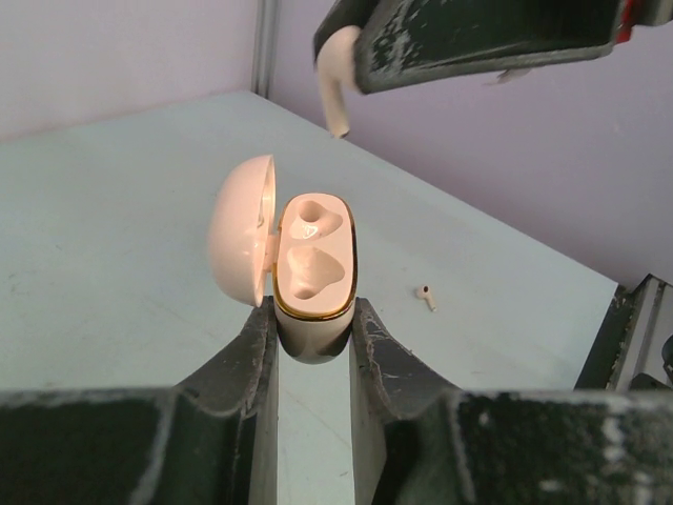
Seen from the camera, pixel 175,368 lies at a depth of 367 millimeters.
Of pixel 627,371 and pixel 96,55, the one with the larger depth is pixel 96,55.
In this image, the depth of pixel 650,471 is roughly 31 millimeters.
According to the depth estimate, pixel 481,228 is 626 millimeters from the camera.
